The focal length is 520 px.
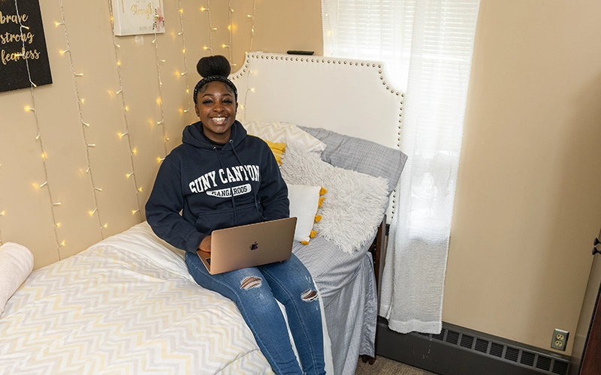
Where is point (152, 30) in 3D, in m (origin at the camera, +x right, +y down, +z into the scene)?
(-0.60, -0.64, 2.09)

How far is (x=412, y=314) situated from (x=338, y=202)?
68 cm

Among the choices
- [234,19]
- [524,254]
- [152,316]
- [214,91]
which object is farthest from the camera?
[234,19]

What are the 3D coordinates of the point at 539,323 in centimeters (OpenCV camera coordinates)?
(101, 58, 218)

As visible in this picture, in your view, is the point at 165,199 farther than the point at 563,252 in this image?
No

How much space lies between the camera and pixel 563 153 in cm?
195

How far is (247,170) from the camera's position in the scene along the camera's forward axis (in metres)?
1.83

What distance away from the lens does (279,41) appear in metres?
2.44

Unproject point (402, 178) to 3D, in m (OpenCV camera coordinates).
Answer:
(0.44, -0.04, 2.21)

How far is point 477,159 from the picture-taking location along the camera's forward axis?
212cm

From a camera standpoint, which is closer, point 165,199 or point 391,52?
point 165,199

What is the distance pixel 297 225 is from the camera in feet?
6.55

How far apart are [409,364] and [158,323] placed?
139 cm

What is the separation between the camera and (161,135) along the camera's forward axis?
227 centimetres

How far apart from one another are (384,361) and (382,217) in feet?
2.48

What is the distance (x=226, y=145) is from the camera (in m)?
1.83

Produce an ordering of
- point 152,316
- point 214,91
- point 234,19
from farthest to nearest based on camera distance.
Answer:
point 234,19 → point 214,91 → point 152,316

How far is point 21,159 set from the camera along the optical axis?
1671 millimetres

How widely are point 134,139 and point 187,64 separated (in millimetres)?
466

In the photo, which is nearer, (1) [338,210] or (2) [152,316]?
(2) [152,316]

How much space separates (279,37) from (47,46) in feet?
3.47

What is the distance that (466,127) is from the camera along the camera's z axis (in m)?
2.10

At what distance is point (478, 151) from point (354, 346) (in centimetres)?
94
